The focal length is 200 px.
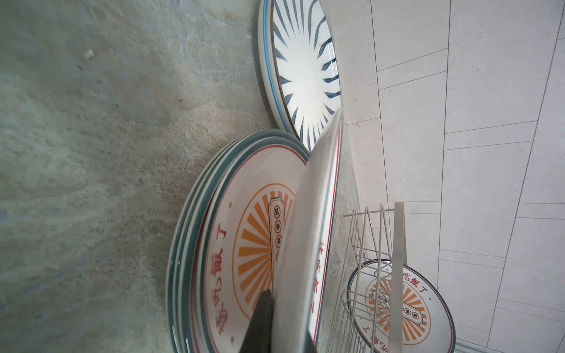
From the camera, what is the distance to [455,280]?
1.984ft

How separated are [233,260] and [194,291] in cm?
3.4

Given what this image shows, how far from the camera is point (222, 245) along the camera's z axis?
11.8 cm

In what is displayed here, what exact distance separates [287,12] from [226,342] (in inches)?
11.35

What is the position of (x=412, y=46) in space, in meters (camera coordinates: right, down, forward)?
(0.282, -0.268, 0.399)

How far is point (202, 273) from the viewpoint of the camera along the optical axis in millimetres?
99

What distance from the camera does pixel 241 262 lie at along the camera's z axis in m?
0.135

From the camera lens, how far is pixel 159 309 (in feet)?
0.388

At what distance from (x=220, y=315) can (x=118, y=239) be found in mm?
68

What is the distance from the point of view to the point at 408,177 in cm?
52.7

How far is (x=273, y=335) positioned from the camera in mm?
67

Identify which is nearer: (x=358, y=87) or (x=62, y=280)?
(x=62, y=280)

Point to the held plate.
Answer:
(312, 229)

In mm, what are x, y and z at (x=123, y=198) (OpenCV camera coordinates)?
(-79, 5, 105)

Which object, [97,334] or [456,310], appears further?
[456,310]

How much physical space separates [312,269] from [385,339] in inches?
15.61

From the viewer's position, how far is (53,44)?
3.37 inches

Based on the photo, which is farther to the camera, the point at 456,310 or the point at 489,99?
the point at 456,310
